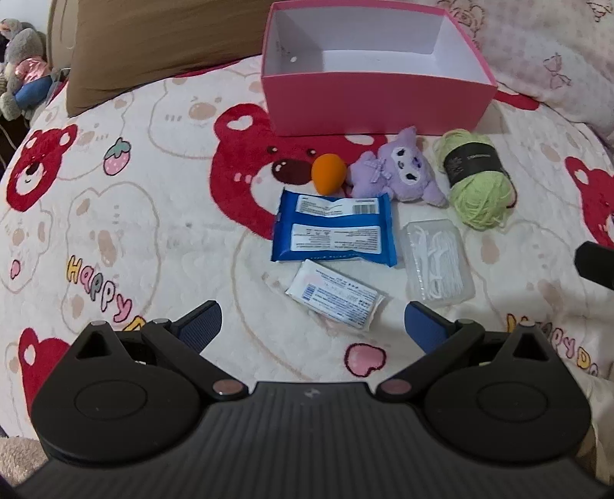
From the lens, the open pink box seen at (378, 102) is about thirty centimetres away.
The z-distance from the camera to the spot at (181, 210) is thirty-three centimetres.
Comparing the spot at (243, 157) with the green yarn ball seen at (476, 180), the nearer to the camera is the green yarn ball seen at (476, 180).
Of the brown pillow seen at (153, 42) and the small white packet seen at (338, 297), the more remote from the camera is the brown pillow.
Checking the blue wipes pack seen at (334, 230) against the bear-print blanket seen at (153, 214), the one with less depth is the blue wipes pack.
The distance separating the open pink box seen at (378, 102) and the purple plush seen at (399, 171) is roughly nine centimetres.
From the viewpoint of this photo, the purple plush seen at (399, 171) is thirty-one centimetres away.
